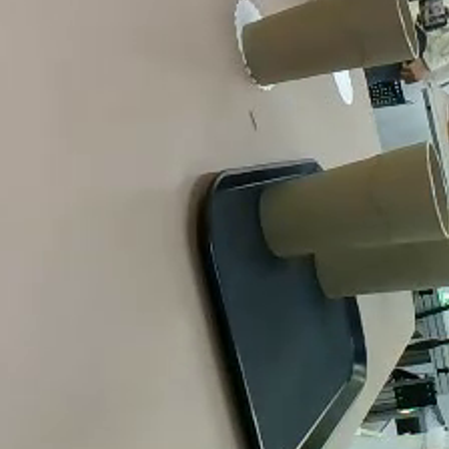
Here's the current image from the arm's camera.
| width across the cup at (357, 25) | 6.9 centimeters |
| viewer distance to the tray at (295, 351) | 66.2 centimeters |
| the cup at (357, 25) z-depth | 63.4 centimeters |
